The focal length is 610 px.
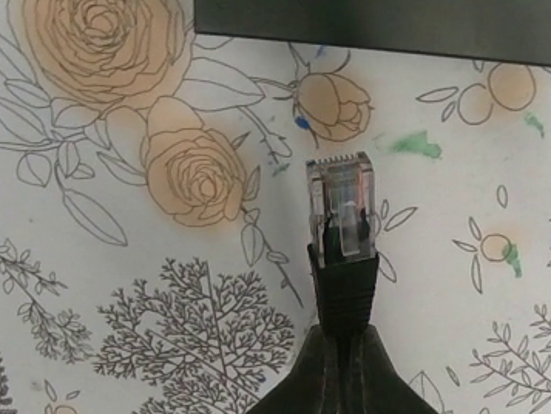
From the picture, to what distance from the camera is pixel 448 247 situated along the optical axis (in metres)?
0.160

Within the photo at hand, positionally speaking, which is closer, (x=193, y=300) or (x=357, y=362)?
(x=357, y=362)

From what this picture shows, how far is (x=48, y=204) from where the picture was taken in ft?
0.554

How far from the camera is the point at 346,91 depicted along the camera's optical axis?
150mm

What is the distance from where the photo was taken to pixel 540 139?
148 mm

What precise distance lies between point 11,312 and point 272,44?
0.351ft

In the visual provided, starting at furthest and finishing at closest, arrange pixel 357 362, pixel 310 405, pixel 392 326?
pixel 392 326, pixel 357 362, pixel 310 405

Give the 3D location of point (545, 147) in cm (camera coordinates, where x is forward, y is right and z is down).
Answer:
(14.8, 6.8, -1.5)

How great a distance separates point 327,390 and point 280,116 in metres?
0.077

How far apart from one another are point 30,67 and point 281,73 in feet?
0.199

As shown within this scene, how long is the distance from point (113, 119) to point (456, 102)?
0.279 feet

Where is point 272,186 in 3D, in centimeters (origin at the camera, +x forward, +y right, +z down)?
(16.0, 0.0, -0.5)

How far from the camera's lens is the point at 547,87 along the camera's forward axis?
0.143 meters

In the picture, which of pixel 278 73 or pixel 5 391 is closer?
pixel 278 73

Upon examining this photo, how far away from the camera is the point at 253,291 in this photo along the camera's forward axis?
0.560 ft

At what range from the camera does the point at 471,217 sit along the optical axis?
0.513 ft

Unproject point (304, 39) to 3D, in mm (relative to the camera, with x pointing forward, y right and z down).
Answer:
(123, 6, -33)

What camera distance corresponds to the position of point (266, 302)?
0.563 feet

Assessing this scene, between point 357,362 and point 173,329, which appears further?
point 173,329

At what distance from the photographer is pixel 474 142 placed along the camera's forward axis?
0.492 feet

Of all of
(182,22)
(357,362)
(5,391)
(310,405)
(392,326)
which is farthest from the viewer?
(5,391)
